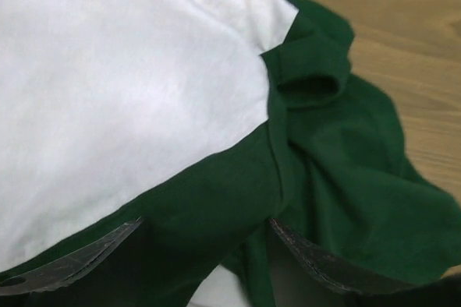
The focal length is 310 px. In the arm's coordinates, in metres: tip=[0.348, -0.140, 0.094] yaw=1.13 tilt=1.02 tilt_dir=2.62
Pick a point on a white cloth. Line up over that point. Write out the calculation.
White cloth: at (97, 97)
Where the gripper would land: (203, 224)
Offset right in the picture ≈ -0.061 m
Offset up in the picture ≈ 0.074 m
Picture right, in the arm's axes = (cos(yaw), sin(yaw)) = (cos(1.13), sin(1.13)) = (0.427, 0.904)
Picture up, in the arm's axes = (-sin(yaw), cos(yaw)) = (-0.904, 0.427)
Move = offset right * picture right + offset up * picture up = -0.061 * (0.427, 0.904) + 0.074 * (-0.904, 0.427) = (-0.093, -0.024) m
New position = tip + move = (0.348, -0.140) + (-0.093, -0.024) = (0.255, -0.164) m
Length of the move = sqrt((-0.093)^2 + (-0.024)^2) = 0.096 m
Lined up already (within 0.02 m)? 0.096 >= 0.02, so no
